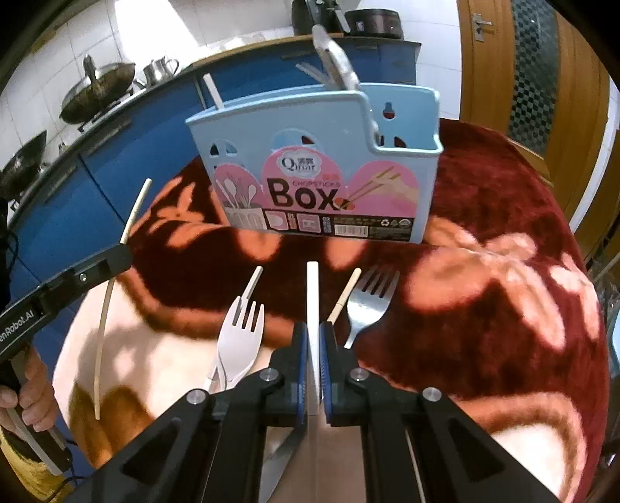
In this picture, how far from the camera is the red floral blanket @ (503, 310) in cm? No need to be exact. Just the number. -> 12
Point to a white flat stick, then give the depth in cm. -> (312, 294), 13 centimeters
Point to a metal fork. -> (368, 306)
